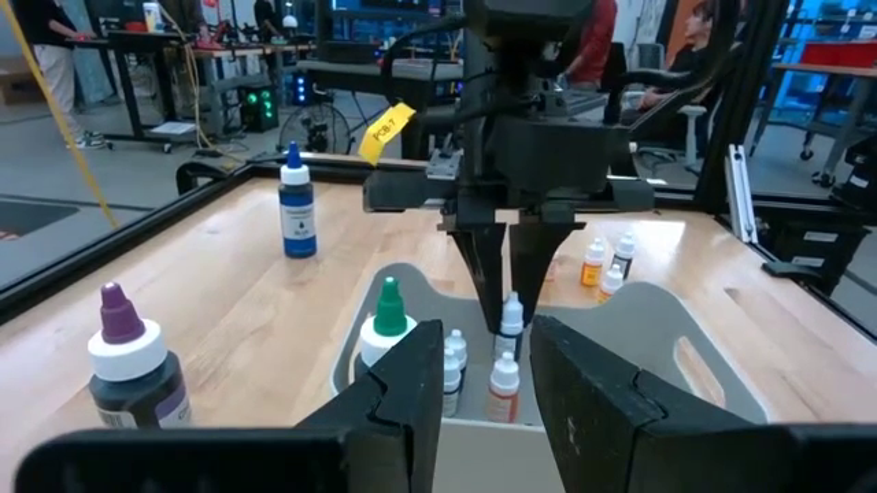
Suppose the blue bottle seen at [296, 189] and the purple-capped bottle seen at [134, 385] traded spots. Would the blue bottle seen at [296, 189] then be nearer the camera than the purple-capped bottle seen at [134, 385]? yes
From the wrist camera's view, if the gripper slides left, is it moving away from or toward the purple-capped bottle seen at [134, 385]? toward
